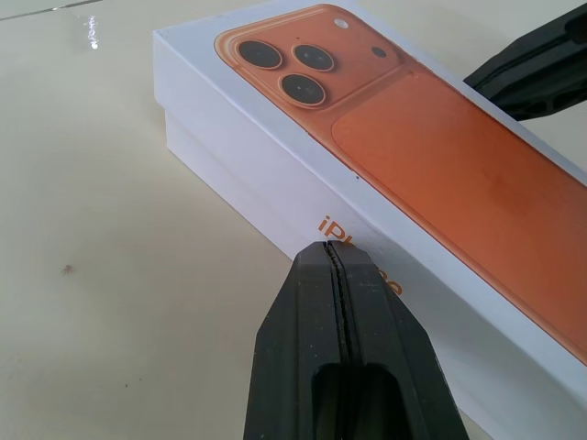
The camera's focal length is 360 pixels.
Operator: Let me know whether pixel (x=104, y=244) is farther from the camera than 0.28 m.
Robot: No
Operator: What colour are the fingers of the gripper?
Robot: The fingers of the gripper are black.
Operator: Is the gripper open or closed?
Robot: Open
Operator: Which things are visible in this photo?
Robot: A phone box, black gripper fingers and a pale surface
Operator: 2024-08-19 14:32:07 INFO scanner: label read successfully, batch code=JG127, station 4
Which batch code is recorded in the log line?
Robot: The recorded batch code is JG127.
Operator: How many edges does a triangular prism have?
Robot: Nine edges
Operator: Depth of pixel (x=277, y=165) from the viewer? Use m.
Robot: Pixel (x=277, y=165) is at a depth of 0.098 m.
